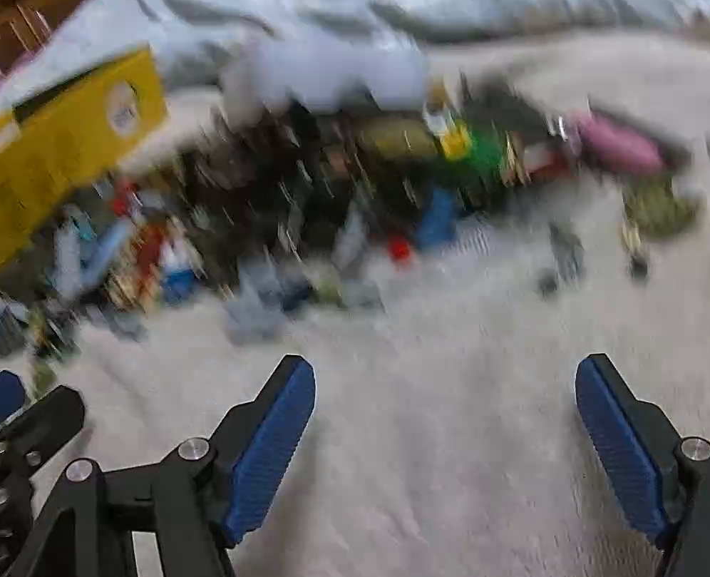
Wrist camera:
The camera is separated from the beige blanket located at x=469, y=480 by 11.2 centimeters.
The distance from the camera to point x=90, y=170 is 34.3 centimeters.
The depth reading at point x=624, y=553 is 8.3 centimeters.
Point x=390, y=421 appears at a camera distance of 13.2 centimeters.
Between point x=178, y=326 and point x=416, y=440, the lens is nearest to point x=416, y=440.
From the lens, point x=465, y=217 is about 18.6 centimeters away.
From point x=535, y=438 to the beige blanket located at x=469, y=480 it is 2.3 centimeters.
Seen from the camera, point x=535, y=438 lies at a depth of 11.5 centimeters.
